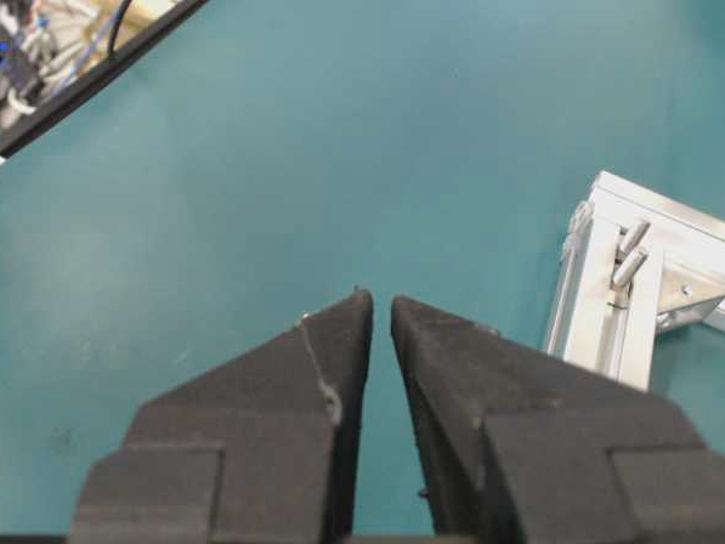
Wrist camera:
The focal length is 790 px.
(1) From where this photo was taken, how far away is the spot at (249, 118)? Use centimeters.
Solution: That's 32.9 centimeters.
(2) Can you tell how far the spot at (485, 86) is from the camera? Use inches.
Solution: Its depth is about 15.1 inches.
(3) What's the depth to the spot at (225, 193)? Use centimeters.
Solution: Roughly 29.9 centimeters.
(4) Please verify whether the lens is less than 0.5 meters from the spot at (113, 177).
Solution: Yes.
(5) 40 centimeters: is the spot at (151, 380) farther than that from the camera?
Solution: No.
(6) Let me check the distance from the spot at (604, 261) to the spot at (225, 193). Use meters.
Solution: About 0.142 meters, straight-line.
